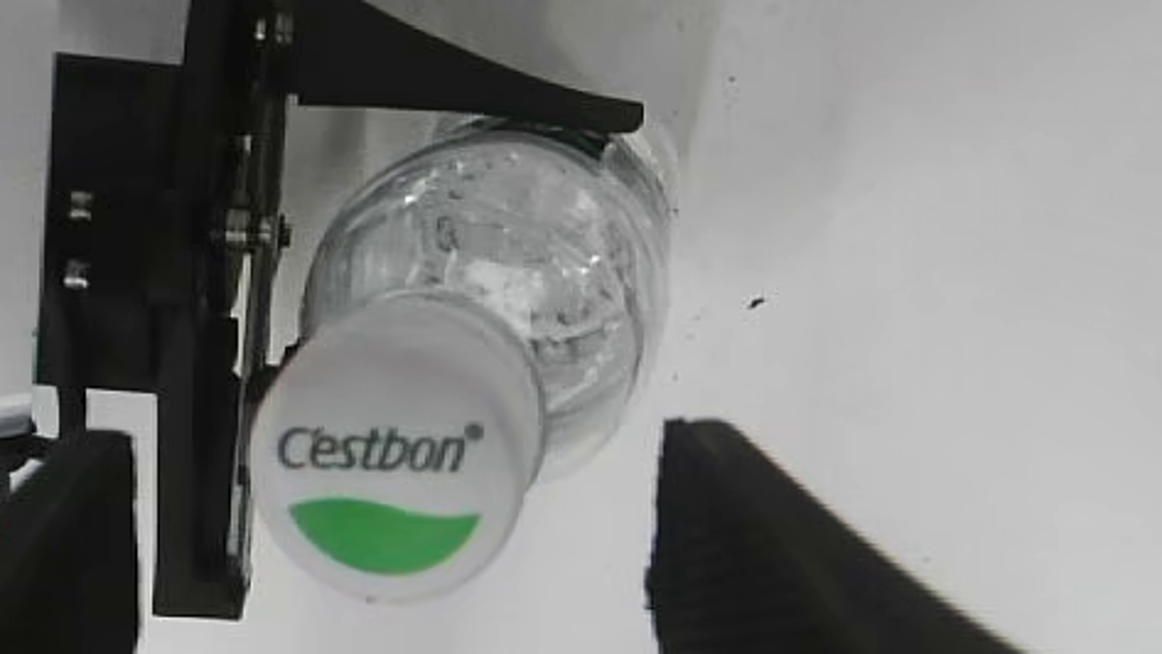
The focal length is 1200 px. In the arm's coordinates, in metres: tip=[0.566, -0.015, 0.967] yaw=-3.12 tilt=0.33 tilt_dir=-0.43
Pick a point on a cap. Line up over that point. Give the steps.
Cap: pixel (384, 470)
Where the gripper would land: (410, 497)
Error right in the picture ≈ -0.003 m
Error up in the picture ≈ 0.003 m
Picture right, in the arm's axes = (cos(yaw), sin(yaw)) = (cos(-3.12), sin(-3.12)) = (-1.000, -0.022)
Picture up, in the arm's axes = (-sin(yaw), cos(yaw)) = (0.022, -1.000)
Move = error right × picture right + error up × picture up = -0.003 × (-1.000, -0.022) + 0.003 × (0.022, -1.000) = (0.003, -0.003) m
Goal = tip + move = (0.566, -0.015) + (0.003, -0.003) = (0.569, -0.018) m
Length of the move = √(0.003² + (-0.003)²) = 0.004 m
Lined up before the move (within 0.02 m)? 0.004 < 0.02, so yes
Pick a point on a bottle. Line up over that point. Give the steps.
Bottle: pixel (529, 271)
Where the gripper would land: (410, 497)
Error right in the picture ≈ 0.001 m
Error up in the picture ≈ 0.007 m
Picture right, in the arm's axes = (cos(yaw), sin(yaw)) = (cos(-3.12), sin(-3.12)) = (-1.000, -0.022)
Picture up, in the arm's axes = (-sin(yaw), cos(yaw)) = (0.022, -1.000)
Move = error right × picture right + error up × picture up = 0.001 × (-1.000, -0.022) + 0.007 × (0.022, -1.000) = (-0.001, -0.007) m
Goal = tip + move = (0.566, -0.015) + (-0.001, -0.007) = (0.565, -0.022) m
Length of the move = √((-0.001)² + (-0.007)²) = 0.007 m
Lined up before the move (within 0.02 m)? 0.007 < 0.02, so yes
